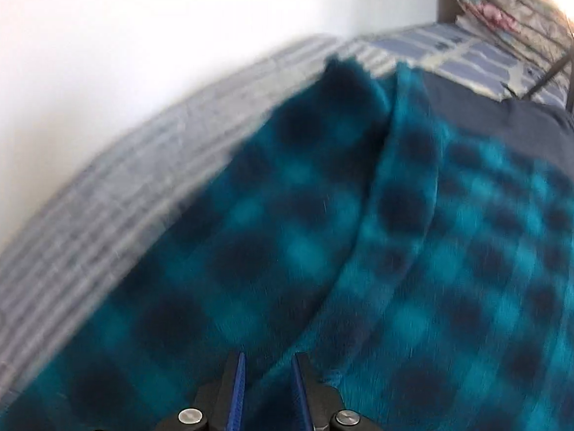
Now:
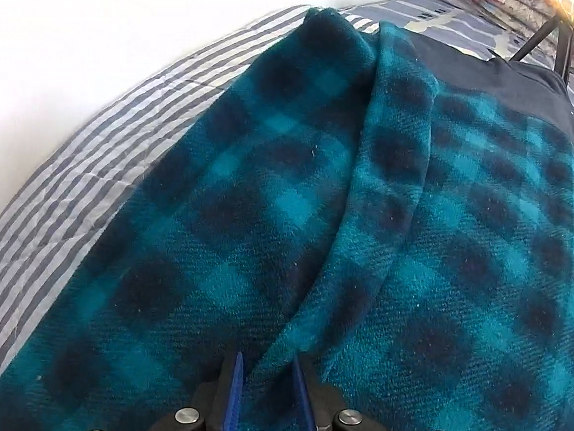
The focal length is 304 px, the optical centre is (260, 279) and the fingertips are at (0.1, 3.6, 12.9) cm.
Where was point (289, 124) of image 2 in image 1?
[306, 173]
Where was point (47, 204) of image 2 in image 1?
[71, 227]
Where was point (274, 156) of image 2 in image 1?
[289, 205]
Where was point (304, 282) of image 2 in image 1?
[310, 314]
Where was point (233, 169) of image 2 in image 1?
[251, 216]
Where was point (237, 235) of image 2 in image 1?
[251, 277]
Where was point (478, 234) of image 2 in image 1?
[474, 283]
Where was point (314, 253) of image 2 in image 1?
[321, 292]
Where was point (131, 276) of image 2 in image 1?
[152, 306]
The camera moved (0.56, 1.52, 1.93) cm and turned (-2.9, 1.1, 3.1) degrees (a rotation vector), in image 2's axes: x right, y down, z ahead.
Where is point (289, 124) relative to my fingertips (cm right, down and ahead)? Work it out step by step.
In image 1: (306, 173)
Lens distortion: too large to triangulate
Depth by eye ~ 18.8 cm
Right of the camera ~ 2.0 cm
Down from the camera ~ -10.6 cm
From the fingertips = (right, down, depth) - fingertips = (2.0, -10.6, 18.8) - (0.1, 3.6, 12.9) = (1.9, -14.2, 5.9) cm
Is that point where the fingertips would close? no
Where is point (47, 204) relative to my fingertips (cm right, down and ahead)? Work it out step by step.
In image 1: (71, 227)
Lens distortion: too large to triangulate
Depth by eye ~ 21.1 cm
Right of the camera ~ -18.5 cm
Down from the camera ~ -6.6 cm
From the fingertips = (right, down, depth) - fingertips = (-18.5, -6.6, 21.1) - (0.1, 3.6, 12.9) = (-18.6, -10.2, 8.2) cm
Is that point where the fingertips would close? no
